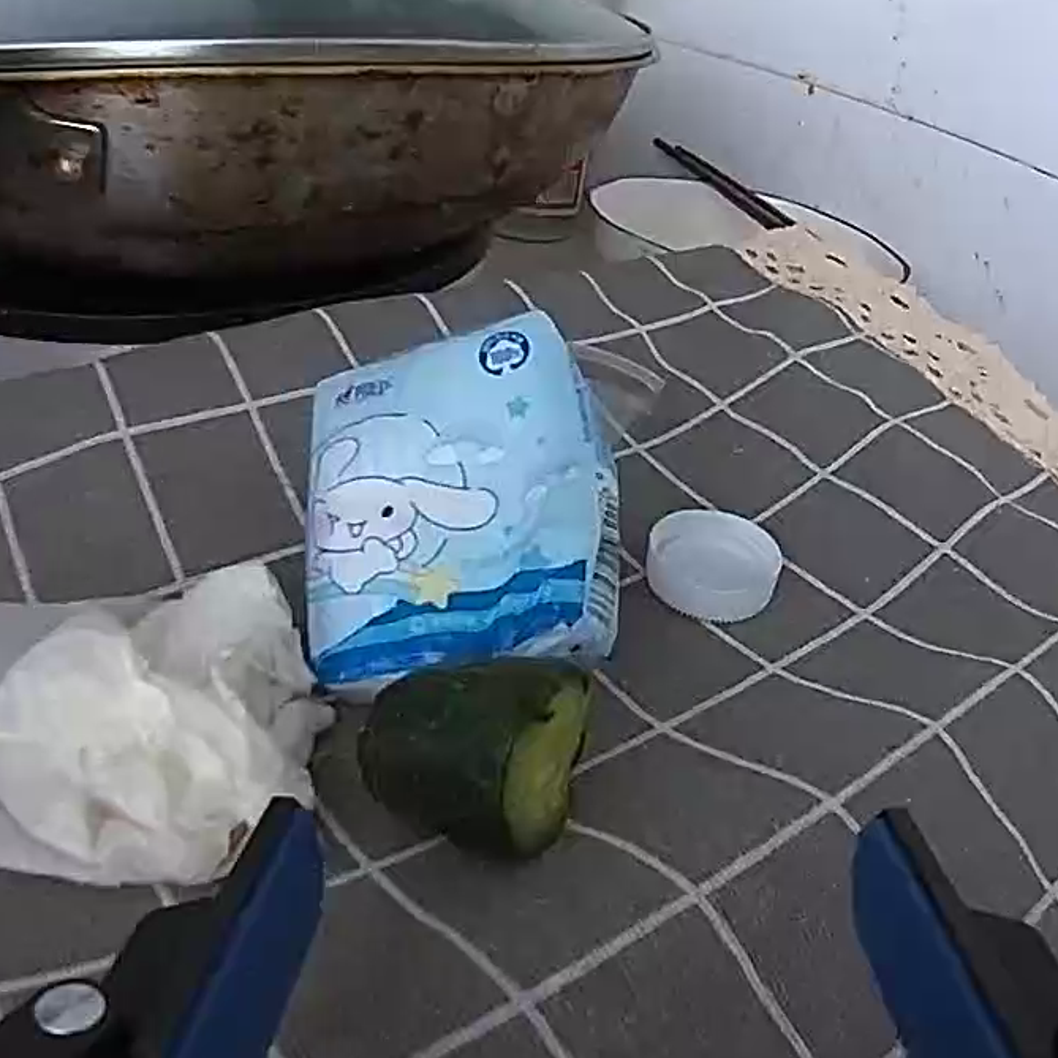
Q1. If the grey checked cloth at pixel (750, 1039) slid sideways at a constant speed, which way, left or right, would get it out of the photo sooner?
A1. right

Q2. Suppose each object is pasted where the other one was. Is the crumpled white tissue now to the right or left of the white cap at pixel (712, 563)?
A2. right

Q3. If this photo were flipped left to right, would the white cap at pixel (712, 563) appear to the right or left of the green cucumber stub?
A3. left

Q4. If air were blown at the crumpled white tissue from the photo's middle outward, which way would the crumpled white tissue be pushed, left or right?
A4. left

